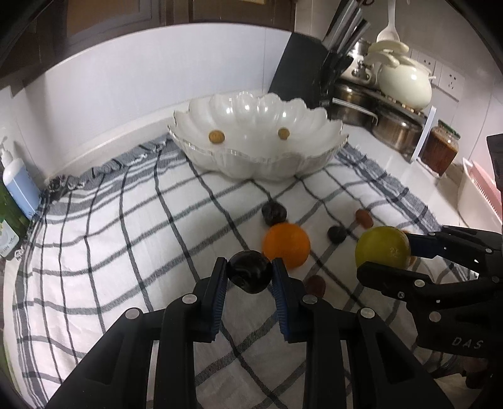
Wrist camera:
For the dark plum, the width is 2.9 centimeters.
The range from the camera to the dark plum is 11.1 centimeters.
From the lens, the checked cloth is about 19.8 centimeters away.
